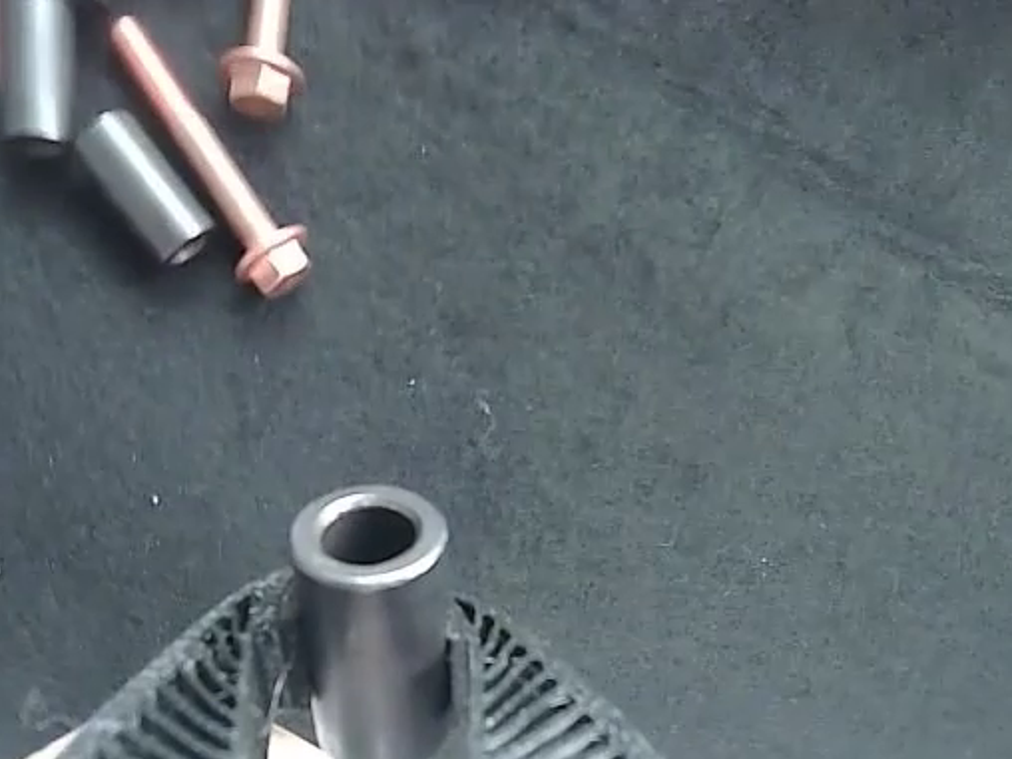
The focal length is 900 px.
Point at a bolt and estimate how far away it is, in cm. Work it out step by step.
Location: (210, 168)
Endpoints: (153, 40), (290, 290)
Size in pixels = sqrt((290 - 153)^2 + (290 - 40)^2) = 285 px
Physical size: about 7.2 cm
Depth = focal length * physical size / size in pixels = 900 * 7.2 / 285 = 22.7 cm
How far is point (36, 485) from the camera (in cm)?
22.8
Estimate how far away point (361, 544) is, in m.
0.123
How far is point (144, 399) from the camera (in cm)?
23.1
